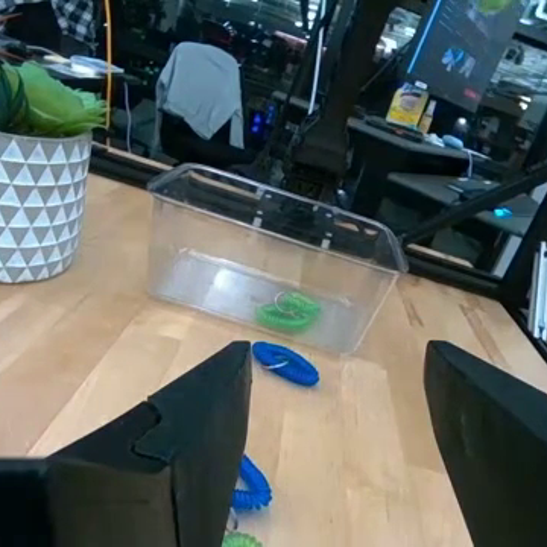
[request] In order to align with the potted plant at column 0, row 123, should the arm translate left or right?
[reply] Left
[request] From what the wrist cam shows, up or down to be dead-on the potted plant at column 0, row 123?
[reply] Up
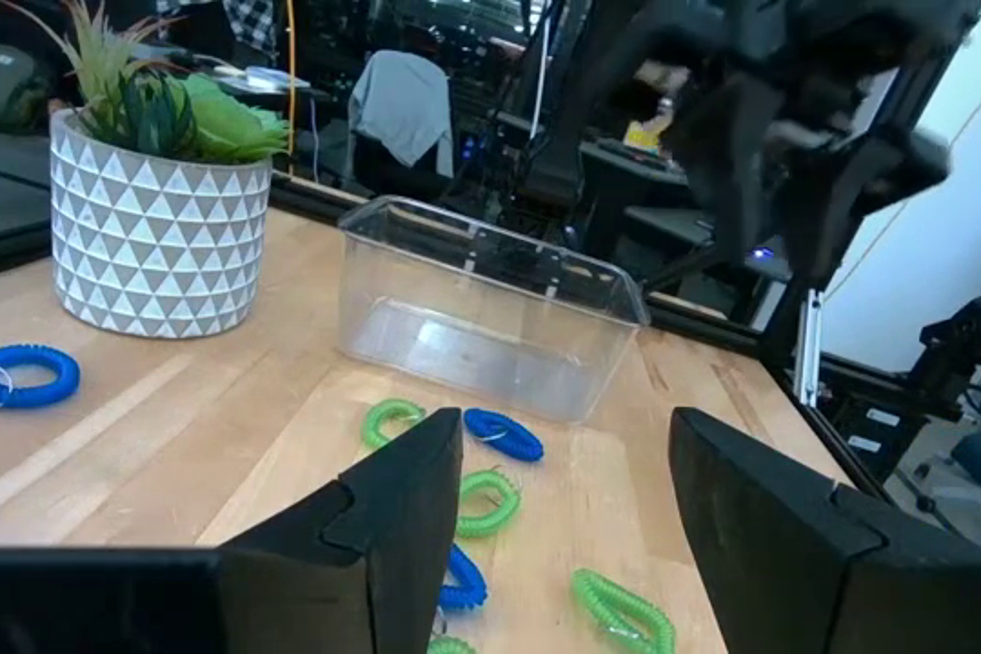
[request] In order to align with the white patterned pot at column 158, row 218, should the arm translate left or right?
[reply] Left
[request] From what the wrist cam shows, up or down to be dead-on the potted plant at column 162, row 148?
[reply] Up
